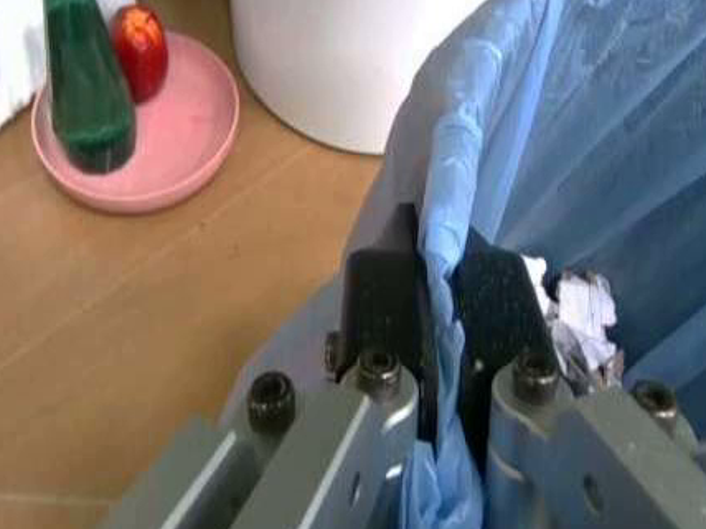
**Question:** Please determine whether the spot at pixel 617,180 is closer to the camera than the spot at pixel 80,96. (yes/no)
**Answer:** yes

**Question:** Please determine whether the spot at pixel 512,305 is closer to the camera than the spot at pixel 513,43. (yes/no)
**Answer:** yes

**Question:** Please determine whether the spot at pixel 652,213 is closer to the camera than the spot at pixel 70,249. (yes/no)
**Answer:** yes

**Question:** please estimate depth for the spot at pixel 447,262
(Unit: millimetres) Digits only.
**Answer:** 100

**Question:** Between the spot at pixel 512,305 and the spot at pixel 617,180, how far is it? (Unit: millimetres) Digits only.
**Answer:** 151

